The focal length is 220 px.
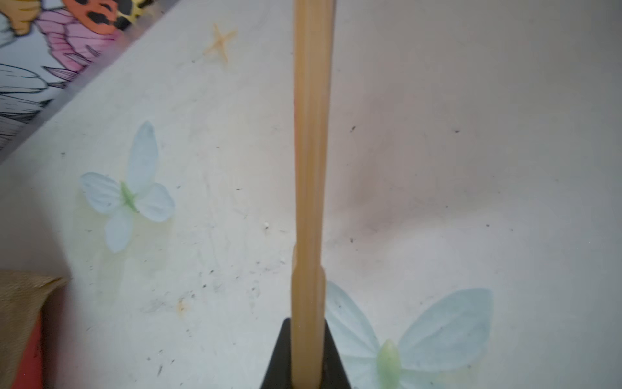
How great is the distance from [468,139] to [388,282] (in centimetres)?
8.8

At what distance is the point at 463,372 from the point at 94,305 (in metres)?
0.31

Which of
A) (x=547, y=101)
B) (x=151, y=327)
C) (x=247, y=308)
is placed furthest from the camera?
(x=151, y=327)

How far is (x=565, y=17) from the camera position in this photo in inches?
4.26

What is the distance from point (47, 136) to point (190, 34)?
20.6cm

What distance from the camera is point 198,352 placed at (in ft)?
0.58

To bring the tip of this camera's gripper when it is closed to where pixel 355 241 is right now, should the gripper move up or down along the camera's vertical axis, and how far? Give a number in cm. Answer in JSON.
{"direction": "up", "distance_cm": 2.8}

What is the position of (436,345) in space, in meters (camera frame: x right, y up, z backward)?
(0.076, -0.076, -0.125)

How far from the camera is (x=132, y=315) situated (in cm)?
19.9

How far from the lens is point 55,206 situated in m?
0.23

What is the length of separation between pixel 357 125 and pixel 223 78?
111mm

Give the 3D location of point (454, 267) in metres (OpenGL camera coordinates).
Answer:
(0.084, -0.034, -0.123)

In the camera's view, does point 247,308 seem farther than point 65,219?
No

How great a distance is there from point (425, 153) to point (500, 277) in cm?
7.4

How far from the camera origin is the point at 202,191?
176 mm

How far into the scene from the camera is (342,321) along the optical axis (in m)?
0.14

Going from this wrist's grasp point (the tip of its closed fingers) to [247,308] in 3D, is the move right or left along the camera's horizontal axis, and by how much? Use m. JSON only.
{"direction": "left", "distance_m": 0.045}

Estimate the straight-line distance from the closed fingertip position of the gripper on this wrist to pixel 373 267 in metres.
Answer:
0.06

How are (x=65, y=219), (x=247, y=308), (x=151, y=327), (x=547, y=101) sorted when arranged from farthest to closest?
(x=65, y=219), (x=151, y=327), (x=247, y=308), (x=547, y=101)

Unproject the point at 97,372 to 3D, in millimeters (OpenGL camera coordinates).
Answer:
(-206, -156, -214)

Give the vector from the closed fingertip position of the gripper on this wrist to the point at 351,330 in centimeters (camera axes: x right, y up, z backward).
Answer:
(2.9, -2.6, -4.5)

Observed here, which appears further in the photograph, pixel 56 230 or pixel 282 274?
pixel 56 230

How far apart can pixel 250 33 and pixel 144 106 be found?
0.376 ft

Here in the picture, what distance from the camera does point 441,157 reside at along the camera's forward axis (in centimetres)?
12.4

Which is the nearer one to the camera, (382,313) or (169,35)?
(382,313)

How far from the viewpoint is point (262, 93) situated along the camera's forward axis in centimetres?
15.9

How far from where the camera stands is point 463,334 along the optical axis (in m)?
0.12
